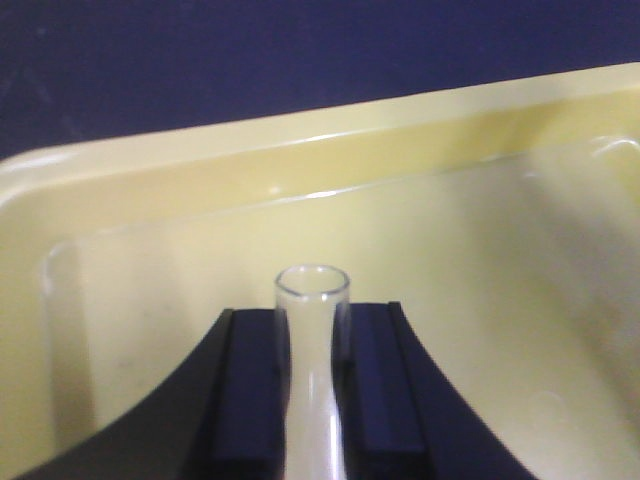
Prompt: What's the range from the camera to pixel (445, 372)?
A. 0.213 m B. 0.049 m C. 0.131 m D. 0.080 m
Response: A.

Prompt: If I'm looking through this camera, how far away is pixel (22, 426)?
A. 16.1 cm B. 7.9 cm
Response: A.

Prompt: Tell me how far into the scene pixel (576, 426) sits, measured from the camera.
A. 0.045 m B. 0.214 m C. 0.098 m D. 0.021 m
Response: B.

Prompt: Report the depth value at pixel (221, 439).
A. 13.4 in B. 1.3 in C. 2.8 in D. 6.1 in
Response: C.

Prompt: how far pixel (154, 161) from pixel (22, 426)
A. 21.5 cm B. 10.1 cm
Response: B.

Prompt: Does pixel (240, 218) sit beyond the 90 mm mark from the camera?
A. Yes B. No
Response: A.

